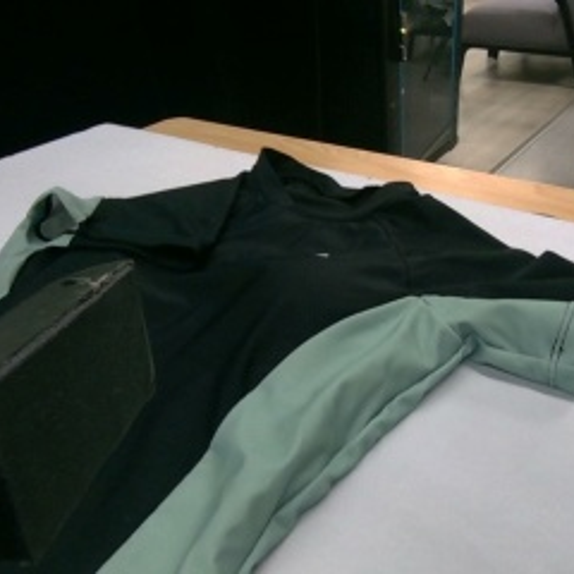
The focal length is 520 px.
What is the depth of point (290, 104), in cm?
148.7
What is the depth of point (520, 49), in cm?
308.9
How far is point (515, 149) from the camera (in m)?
2.338
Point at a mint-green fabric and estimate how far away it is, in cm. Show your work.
Pixel: (345, 388)
Edges: (137, 531), (560, 302)
Span in pixels = sqrt((560 - 137)**2 + (531 - 302)**2) = 481 px
True span ~ 21.6 cm
Depth = focal length * true span / span in pixels = 520 * 21.6 / 481 = 23.4 cm
